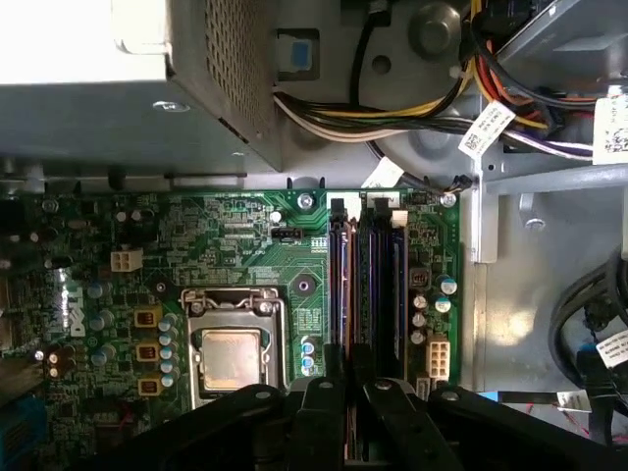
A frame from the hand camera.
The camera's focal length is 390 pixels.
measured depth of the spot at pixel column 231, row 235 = 20.0 centimeters
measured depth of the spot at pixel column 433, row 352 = 19.5 centimeters
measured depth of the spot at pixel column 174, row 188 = 20.1 centimeters
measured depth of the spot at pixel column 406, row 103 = 20.2 centimeters
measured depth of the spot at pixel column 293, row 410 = 10.5 centimeters
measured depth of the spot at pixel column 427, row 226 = 19.8 centimeters
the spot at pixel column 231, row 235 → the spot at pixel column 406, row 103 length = 11.4 centimeters
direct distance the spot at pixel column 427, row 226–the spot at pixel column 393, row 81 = 7.7 centimeters
